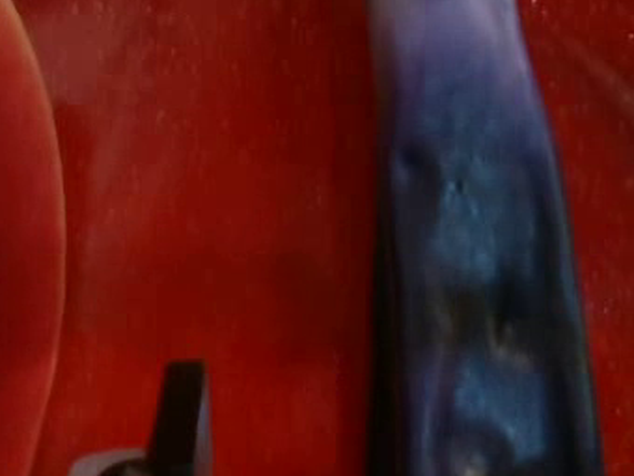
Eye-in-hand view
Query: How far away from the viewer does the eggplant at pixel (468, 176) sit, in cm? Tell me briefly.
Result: Around 19.3 cm.
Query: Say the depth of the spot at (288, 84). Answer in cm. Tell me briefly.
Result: 22.9 cm from the camera.
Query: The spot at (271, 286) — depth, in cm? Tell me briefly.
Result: Maybe 22.5 cm.
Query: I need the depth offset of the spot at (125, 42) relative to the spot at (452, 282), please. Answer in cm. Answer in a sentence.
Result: That's about 3.6 cm.
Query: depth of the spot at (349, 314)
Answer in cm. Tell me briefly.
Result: Close to 22.5 cm.
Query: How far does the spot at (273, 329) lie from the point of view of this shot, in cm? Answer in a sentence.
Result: It's 22.4 cm away.
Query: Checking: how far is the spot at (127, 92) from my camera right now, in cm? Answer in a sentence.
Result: It's roughly 22.7 cm from the lens.
